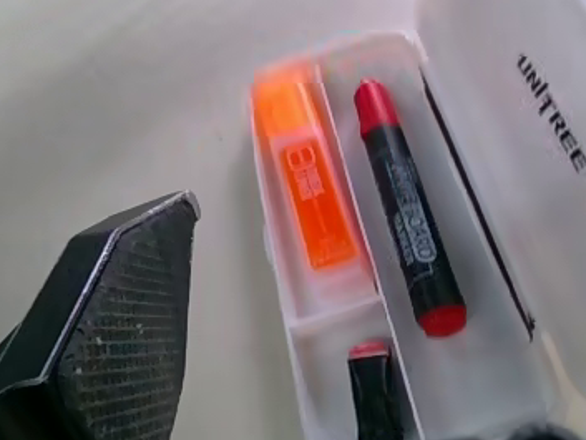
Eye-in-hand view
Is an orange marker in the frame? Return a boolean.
true
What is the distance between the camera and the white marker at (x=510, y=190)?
no white marker in this image
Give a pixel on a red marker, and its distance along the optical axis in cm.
(x=405, y=206), 25.2cm
